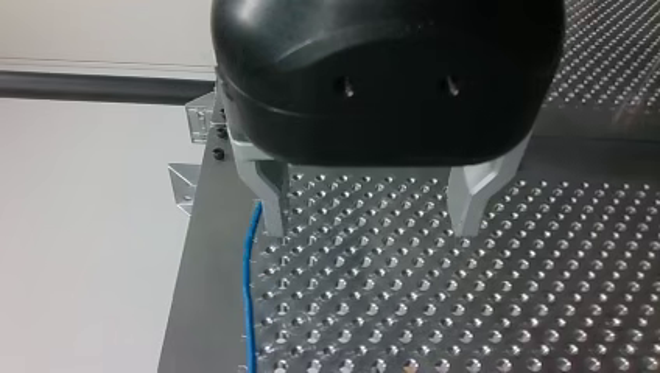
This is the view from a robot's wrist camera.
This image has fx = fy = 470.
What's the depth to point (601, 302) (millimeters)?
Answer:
341 mm
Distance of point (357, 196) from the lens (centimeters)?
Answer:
39.6 cm
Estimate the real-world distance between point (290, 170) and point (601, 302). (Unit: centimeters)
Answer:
26.1 cm
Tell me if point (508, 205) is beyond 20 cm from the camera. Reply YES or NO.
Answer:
YES
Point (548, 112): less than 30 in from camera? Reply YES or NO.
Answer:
YES
